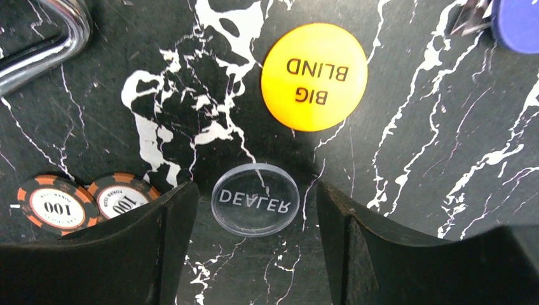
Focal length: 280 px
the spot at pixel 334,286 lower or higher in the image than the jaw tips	Lower.
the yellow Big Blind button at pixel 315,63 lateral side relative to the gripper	Right.
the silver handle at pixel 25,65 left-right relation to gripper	Left.
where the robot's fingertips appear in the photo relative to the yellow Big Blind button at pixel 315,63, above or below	Below.
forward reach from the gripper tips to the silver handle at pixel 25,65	1.4cm.
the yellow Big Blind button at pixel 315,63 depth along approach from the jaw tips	2.6cm.
